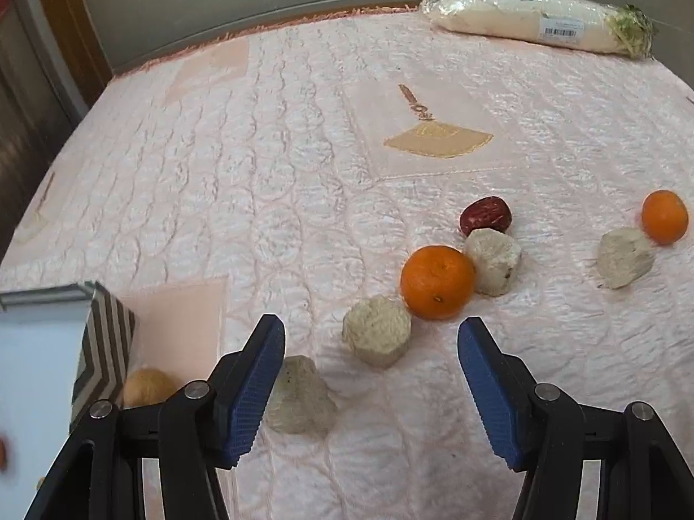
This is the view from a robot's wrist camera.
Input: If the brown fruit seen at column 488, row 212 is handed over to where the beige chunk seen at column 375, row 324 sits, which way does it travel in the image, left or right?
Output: left
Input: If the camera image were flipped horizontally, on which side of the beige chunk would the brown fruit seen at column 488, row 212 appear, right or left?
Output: left
